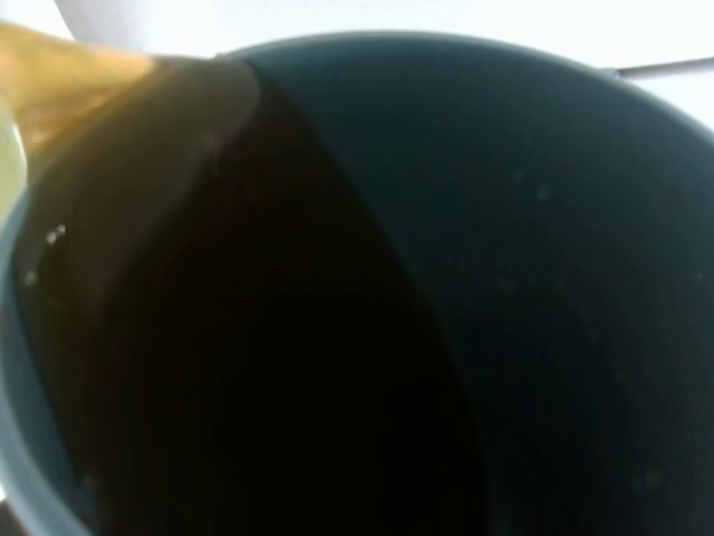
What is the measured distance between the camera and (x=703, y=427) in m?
0.100
